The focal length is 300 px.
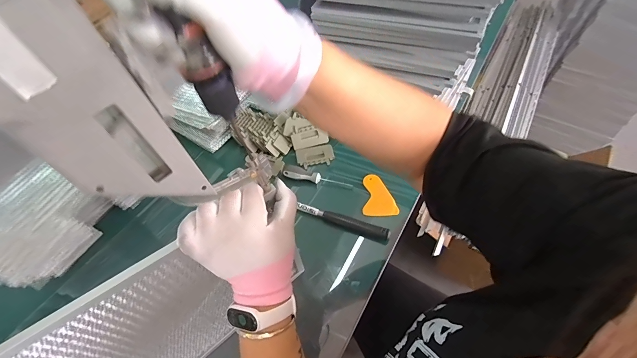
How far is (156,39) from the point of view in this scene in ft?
0.56

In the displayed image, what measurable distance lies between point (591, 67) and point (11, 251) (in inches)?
69.41

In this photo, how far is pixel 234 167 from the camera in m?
0.80

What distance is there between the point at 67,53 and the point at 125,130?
0.06 metres

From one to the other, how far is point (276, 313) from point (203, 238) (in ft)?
0.36

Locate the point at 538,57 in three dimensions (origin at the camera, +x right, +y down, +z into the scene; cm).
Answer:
(78.9, -43.8, 108.3)

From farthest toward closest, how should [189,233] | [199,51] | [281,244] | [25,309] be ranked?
[25,309]
[281,244]
[189,233]
[199,51]

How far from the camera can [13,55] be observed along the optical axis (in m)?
0.12

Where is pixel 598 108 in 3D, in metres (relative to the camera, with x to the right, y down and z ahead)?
(1.139, -0.287, 1.228)

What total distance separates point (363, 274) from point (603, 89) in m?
1.23

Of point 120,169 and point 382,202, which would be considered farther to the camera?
point 382,202

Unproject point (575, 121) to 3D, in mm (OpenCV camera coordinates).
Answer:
(1097, -244, 1288)

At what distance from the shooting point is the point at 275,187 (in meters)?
0.33

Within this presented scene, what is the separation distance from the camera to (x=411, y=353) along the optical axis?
0.979ft

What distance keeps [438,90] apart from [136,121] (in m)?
0.59

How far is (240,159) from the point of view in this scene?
792mm

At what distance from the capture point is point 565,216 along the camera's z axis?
226 millimetres

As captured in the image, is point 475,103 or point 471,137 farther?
point 475,103

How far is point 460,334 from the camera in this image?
27.0 centimetres

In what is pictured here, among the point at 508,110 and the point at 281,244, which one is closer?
the point at 281,244

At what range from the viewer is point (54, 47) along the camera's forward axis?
13.3 centimetres

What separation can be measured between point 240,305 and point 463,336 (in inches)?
8.45

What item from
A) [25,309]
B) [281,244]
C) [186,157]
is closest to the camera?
[186,157]
